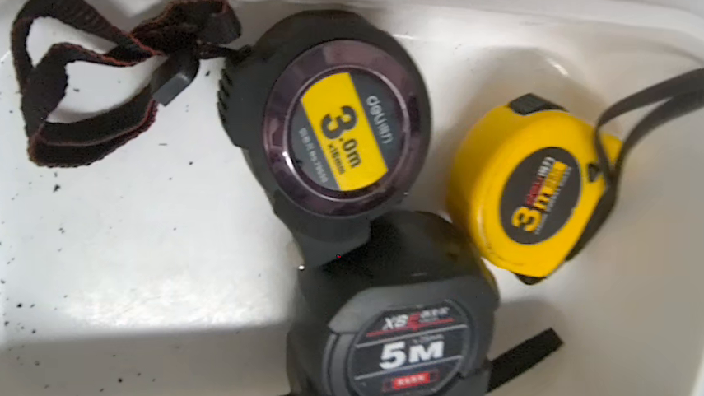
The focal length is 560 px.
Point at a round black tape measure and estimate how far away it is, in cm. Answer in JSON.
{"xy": [323, 104], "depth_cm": 15.4}
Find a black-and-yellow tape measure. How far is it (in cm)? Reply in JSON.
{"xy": [537, 170], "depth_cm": 19.0}
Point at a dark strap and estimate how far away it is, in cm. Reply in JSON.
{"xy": [542, 345], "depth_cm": 22.9}
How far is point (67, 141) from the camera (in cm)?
16.0
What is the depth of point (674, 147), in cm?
18.6
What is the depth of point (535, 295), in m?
0.23
